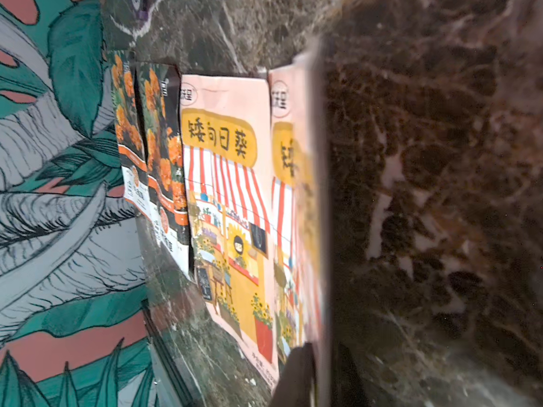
Operator question: how far should I jog the arm left/right and up/down to center on the packet near (x=224, y=106)? Answer: Left by 2.0in / up by 1.7in.
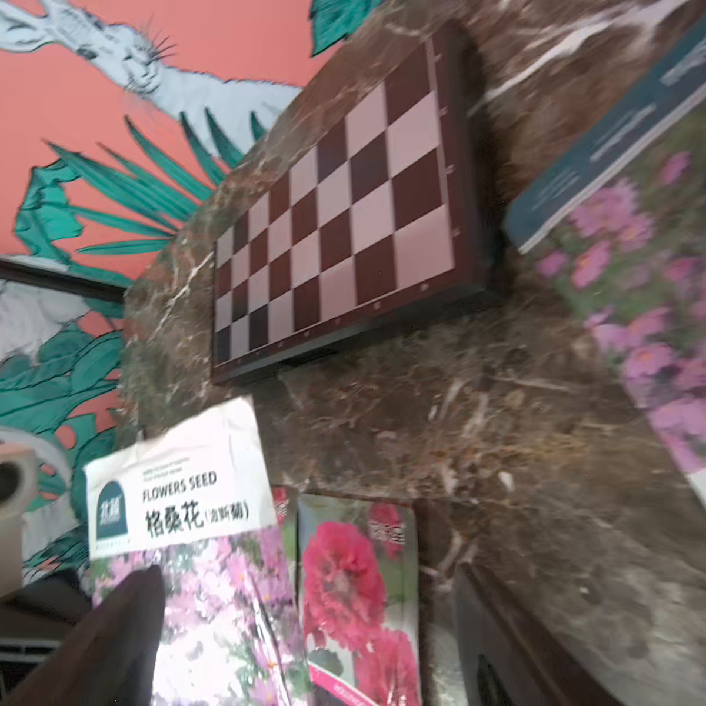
Operator question: how far should I jog the arm left/right and up/down to center on the chequered board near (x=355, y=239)? Answer: Right by 1.3in / up by 1.7in.
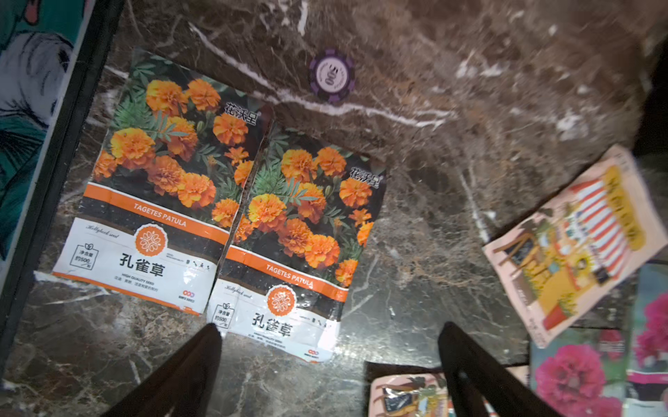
Operator question: how far should I jog the arm left/right and up/down to center on the purple poker chip? Answer: Right by 0.2in / up by 3.7in.
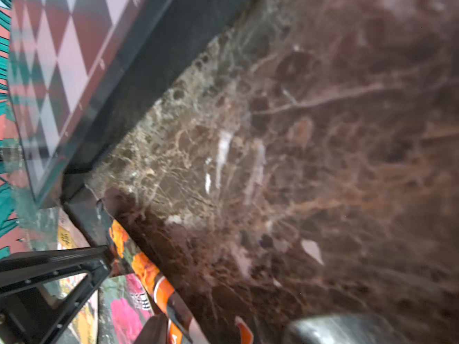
Operator question: how far should I jog the arm left/right and up/down to center on the chequered board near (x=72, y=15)? Answer: Left by 2.5in / up by 4.2in.
